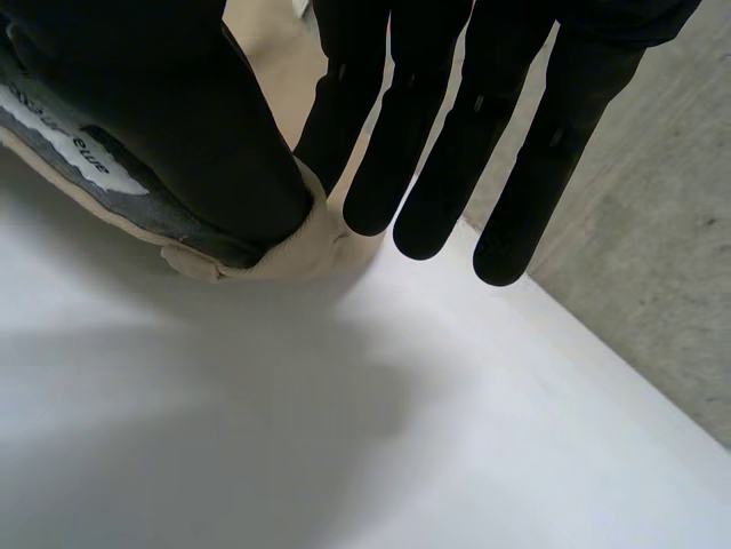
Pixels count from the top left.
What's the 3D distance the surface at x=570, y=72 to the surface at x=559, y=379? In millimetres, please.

around 228 millimeters

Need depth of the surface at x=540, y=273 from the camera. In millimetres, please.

around 518 millimeters

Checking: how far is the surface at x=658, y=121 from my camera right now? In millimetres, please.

around 451 millimeters

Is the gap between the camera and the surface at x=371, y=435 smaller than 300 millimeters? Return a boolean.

true

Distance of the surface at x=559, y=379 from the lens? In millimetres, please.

around 288 millimeters

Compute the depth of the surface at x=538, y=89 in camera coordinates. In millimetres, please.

around 523 millimeters

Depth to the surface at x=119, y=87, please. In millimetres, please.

around 64 millimeters

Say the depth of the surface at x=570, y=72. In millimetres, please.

around 108 millimeters

